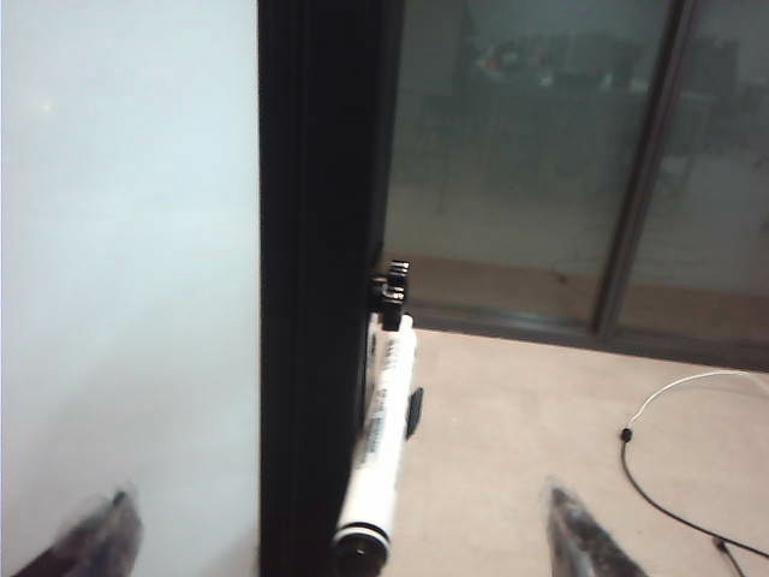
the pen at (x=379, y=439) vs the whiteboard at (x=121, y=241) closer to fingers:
The pen.
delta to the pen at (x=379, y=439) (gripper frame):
Right by 0.4 cm / down by 5.4 cm / forward by 6.4 cm.
